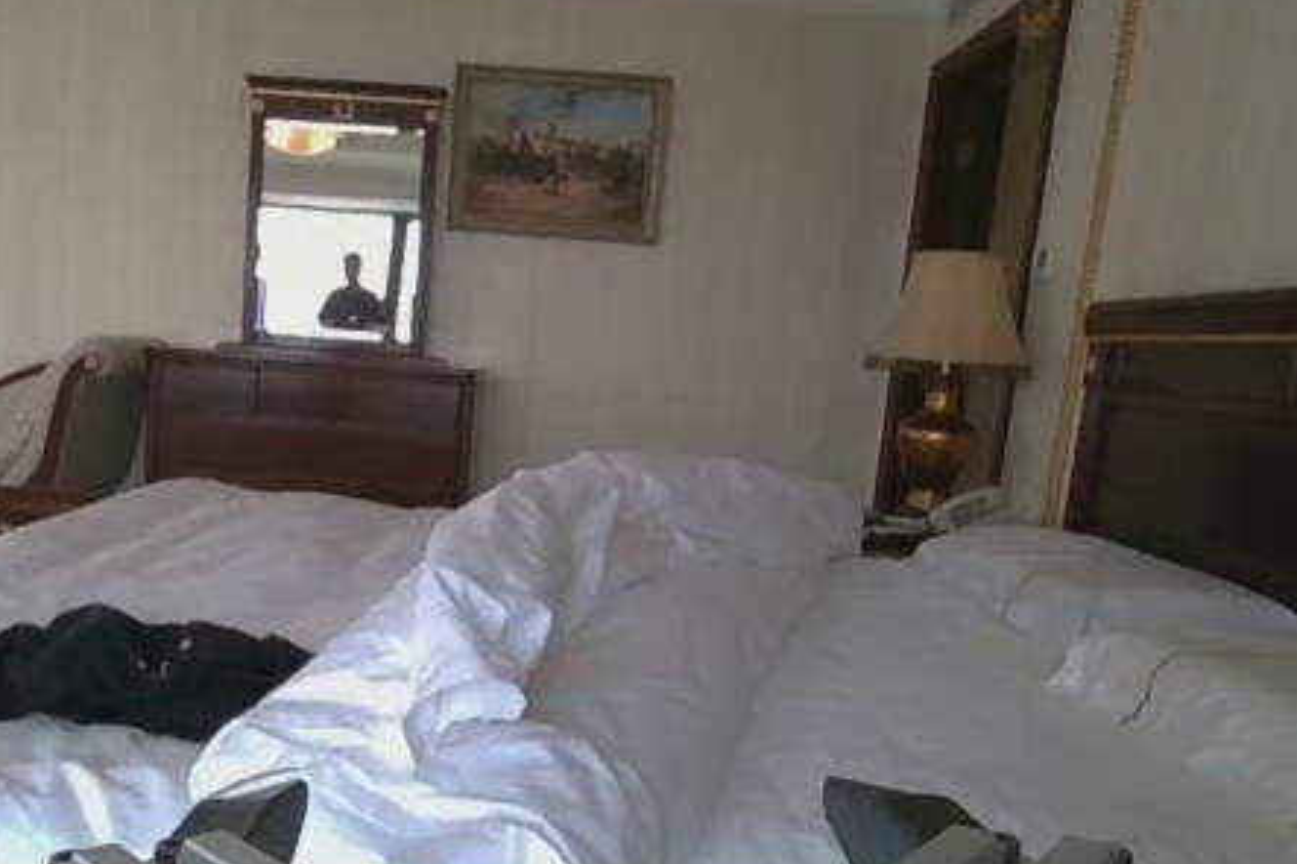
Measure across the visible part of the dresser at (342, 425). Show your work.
Real size ≈ 111.0 cm
Edges: (148, 409), (469, 436)
Size in the image = √((469 - 148)² + (436 - 409)²) = 322 px
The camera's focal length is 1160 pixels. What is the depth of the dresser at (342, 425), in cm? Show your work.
Depth = focal length × real size / size in the image = 1160 × 111.0 / 322 = 399.9 cm
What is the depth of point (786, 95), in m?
4.160
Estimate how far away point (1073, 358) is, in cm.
275.7
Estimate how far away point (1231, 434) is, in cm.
207.0
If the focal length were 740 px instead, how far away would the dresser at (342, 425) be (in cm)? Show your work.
Depth = focal length × real size / size in the image = 740 × 111.0 / 322 = 255.1 cm
